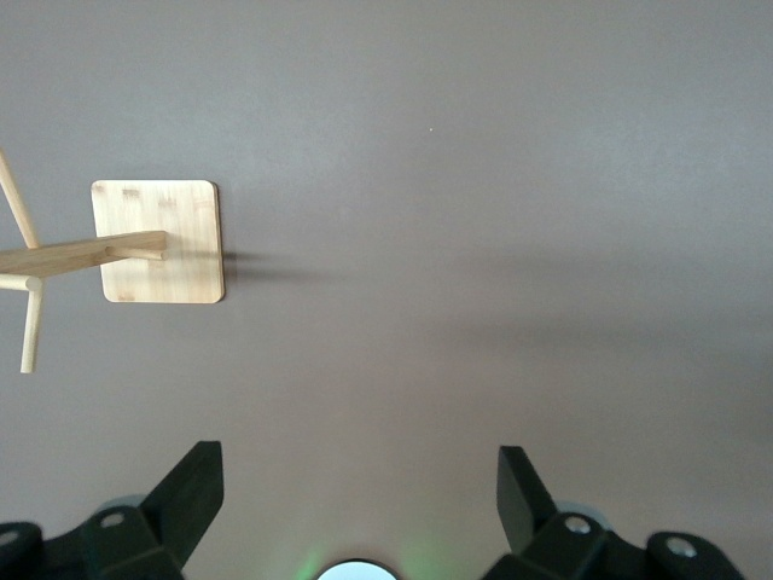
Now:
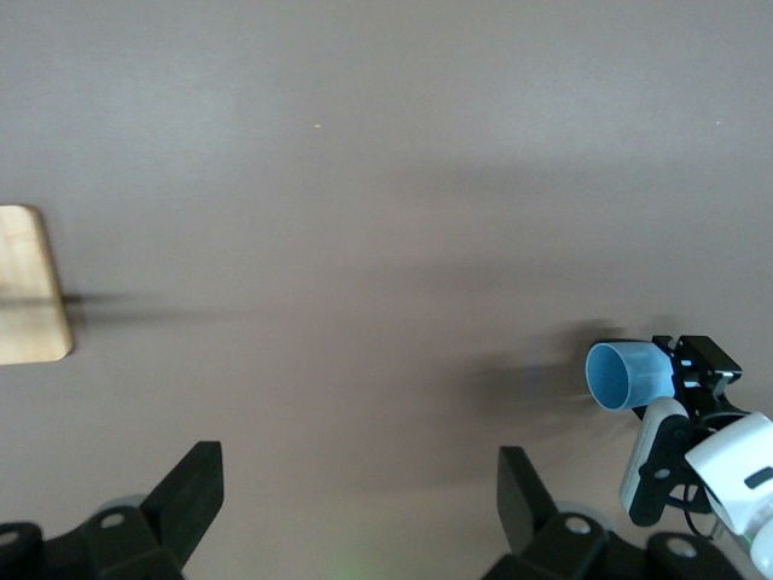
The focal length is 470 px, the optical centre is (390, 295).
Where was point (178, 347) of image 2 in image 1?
[302, 301]
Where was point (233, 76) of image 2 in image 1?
[370, 90]
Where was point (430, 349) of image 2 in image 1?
[509, 322]
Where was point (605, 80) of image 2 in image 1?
[672, 98]
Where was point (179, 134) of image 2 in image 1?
[325, 132]
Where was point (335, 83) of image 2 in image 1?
[446, 97]
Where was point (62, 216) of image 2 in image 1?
[232, 191]
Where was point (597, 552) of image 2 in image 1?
on the gripper
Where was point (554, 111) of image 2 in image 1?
[626, 123]
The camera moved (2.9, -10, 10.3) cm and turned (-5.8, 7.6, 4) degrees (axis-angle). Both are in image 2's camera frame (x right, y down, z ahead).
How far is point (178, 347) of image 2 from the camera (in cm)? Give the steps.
Match in image 1: (302, 301)
Lens distortion: small
Corrected for the turn = (302, 301) rotated by (5.8, -7.6, -4) degrees = (234, 261)
Disparity in y = 261 − 347 = -86 px
Pixels from centre = 261 − 295 = -34 px
Depth = (focal length × move down − pixels from centre × move ahead) ÷ disparity = (470 × (-10) − (-34) × 10.3) ÷ (-86) = (-4700 − (-350.2)) ÷ (-86) = -4349.8 ÷ (-86) = 50.6 cm
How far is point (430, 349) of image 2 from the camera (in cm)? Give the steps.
Match in image 1: (509, 322)
Lens distortion: small
Corrected for the turn = (509, 322) rotated by (5.8, -7.6, -4) degrees = (444, 268)
Disparity in y = 268 − 349 = -81 px
Pixels from centre = 268 − 295 = -27 px
Depth = (focal length × move down − pixels from centre × move ahead) ÷ disparity = (470 × (-10) − (-27) × 10.3) ÷ (-81) = (-4700 − (-278.1)) ÷ (-81) = -4421.9 ÷ (-81) = 54.6 cm
